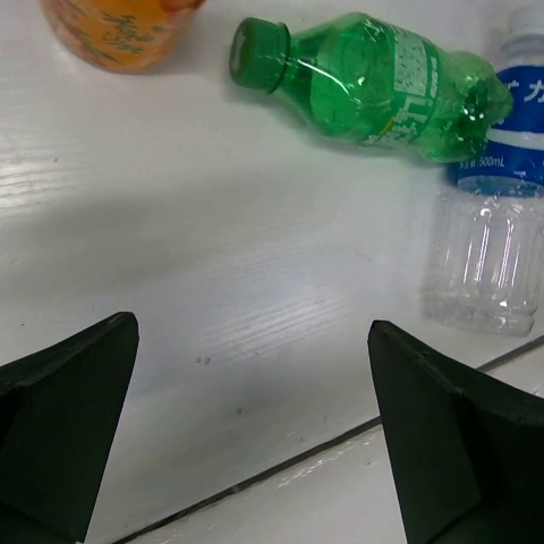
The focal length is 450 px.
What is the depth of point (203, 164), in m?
0.234
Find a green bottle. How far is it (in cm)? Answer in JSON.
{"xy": [371, 84], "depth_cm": 20.9}
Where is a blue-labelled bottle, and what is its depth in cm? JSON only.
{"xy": [486, 266], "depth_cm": 29.5}
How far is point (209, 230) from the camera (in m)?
0.240
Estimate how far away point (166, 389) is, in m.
0.240
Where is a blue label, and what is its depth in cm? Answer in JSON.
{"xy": [526, 144], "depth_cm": 26.1}
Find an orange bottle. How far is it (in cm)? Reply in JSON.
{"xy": [124, 36], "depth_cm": 17.0}
